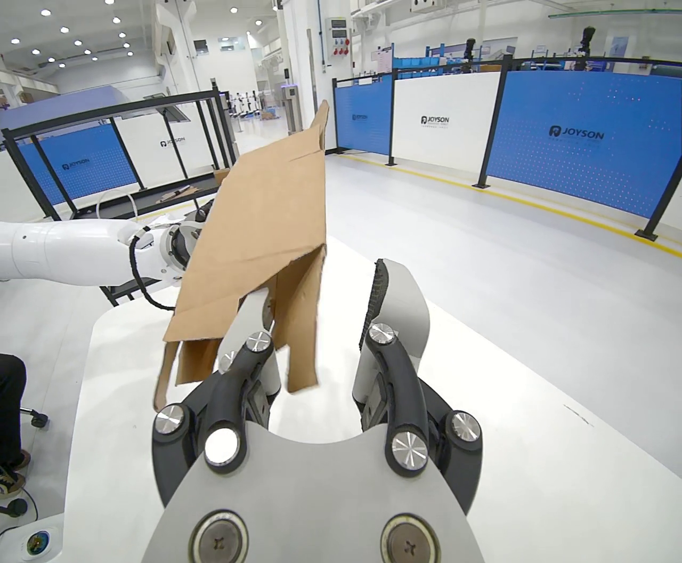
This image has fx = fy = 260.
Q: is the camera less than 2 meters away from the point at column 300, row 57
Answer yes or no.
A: no
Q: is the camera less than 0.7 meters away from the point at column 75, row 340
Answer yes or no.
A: no
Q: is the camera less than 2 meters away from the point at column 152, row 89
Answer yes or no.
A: no
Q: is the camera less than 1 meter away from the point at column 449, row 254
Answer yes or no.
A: no
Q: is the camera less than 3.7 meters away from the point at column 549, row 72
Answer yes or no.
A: yes
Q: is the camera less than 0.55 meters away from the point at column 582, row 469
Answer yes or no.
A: yes
